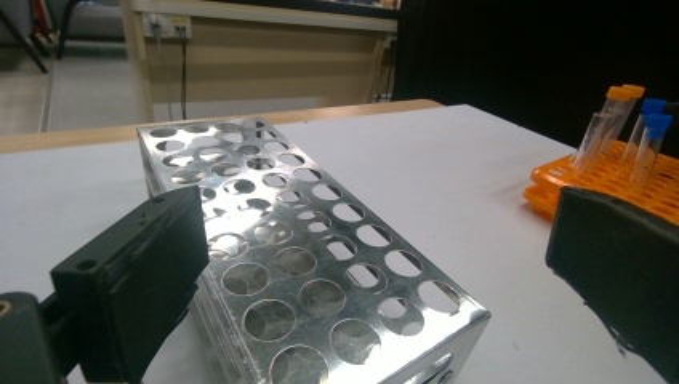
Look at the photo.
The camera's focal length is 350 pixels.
At what distance from the camera does the metal rack @ (x=305, y=256) appear (centimetres)? A rough figure will do. Say it as you would aloud.
=> Seventeen centimetres.
Pick the nearer of the spot at (x=281, y=239) and the spot at (x=149, y=239).
=> The spot at (x=149, y=239).
distance from the metal rack @ (x=305, y=256) to the spot at (x=149, y=239) (centimetres)? A rough figure will do. Say it as you would aloud.
=> Ten centimetres.
depth from camera for the spot at (x=518, y=340)
(in centimetres) A rough figure will do. Say it as you would aloud.
=> Twenty-three centimetres.
Going by depth from the camera, is the spot at (x=255, y=258) the nearer one relative to the spot at (x=287, y=103)? Write 1 for yes and 0 for no.
=> 1
Tell me the distance from the viewpoint to the spot at (x=436, y=277). (in centimetres) A rough figure will do. Say it as you would aloud.
=> Seventeen centimetres.
Along the viewing direction, how far away is the spot at (x=564, y=44) (centimetres)? A rough figure will do. Say it as you would aloud.
=> One hundred ten centimetres.
